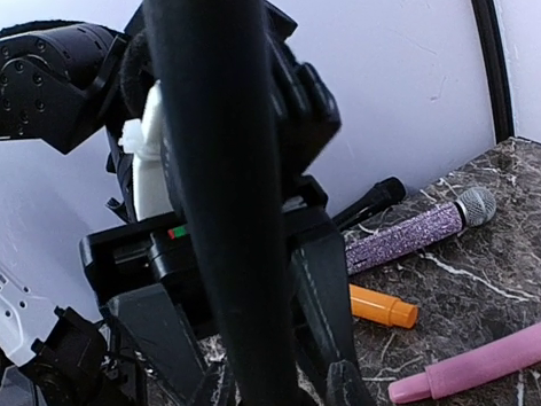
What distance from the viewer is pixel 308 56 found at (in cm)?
52.7

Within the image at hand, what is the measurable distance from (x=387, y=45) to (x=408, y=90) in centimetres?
8.2

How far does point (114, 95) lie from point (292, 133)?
143mm

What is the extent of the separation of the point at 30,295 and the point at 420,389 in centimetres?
36.1

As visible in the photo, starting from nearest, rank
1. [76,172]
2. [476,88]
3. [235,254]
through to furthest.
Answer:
[235,254] → [76,172] → [476,88]

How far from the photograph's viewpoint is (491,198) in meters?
0.45

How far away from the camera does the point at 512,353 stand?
0.27 meters

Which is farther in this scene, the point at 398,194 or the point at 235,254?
the point at 398,194

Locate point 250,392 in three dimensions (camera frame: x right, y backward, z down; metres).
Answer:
(-0.003, -0.061, 0.032)

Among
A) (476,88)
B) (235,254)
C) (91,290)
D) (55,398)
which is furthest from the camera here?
(476,88)

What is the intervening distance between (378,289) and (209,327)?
1.106ft

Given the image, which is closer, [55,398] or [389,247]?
[55,398]

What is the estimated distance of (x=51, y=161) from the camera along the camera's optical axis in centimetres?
48.6

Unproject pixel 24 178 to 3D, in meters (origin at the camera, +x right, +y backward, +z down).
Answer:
(-0.348, -0.482, -0.030)

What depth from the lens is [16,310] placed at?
0.978 feet

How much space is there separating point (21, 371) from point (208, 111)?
0.40m

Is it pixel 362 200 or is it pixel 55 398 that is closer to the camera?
pixel 55 398

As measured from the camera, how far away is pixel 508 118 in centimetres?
63.8

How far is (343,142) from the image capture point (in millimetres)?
587

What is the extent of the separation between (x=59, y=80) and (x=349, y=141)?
485 mm

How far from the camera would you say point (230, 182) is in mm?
37

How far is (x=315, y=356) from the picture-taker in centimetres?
12.9

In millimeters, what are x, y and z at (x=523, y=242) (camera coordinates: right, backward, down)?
(305, -407, 52)
